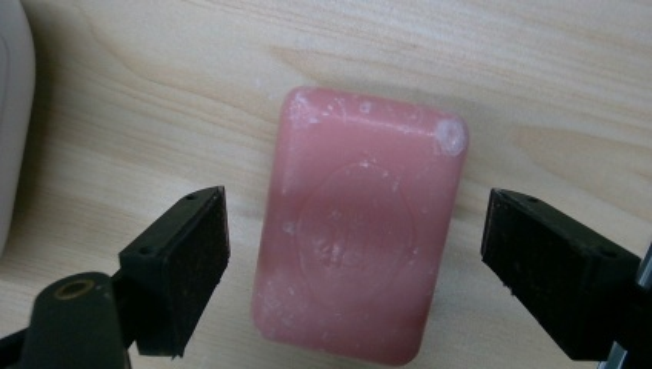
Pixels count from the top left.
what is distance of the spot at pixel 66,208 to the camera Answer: Approximately 0.126 m
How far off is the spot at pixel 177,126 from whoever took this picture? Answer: Approximately 0.120 m
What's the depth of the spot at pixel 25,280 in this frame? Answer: Approximately 0.132 m
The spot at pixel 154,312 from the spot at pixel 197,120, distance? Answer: Approximately 0.074 m
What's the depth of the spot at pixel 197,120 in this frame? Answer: Approximately 0.119 m
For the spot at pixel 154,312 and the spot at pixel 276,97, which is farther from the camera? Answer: The spot at pixel 276,97
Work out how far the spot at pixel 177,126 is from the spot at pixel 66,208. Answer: Approximately 0.055 m
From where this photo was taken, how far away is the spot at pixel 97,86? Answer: Approximately 0.119 m
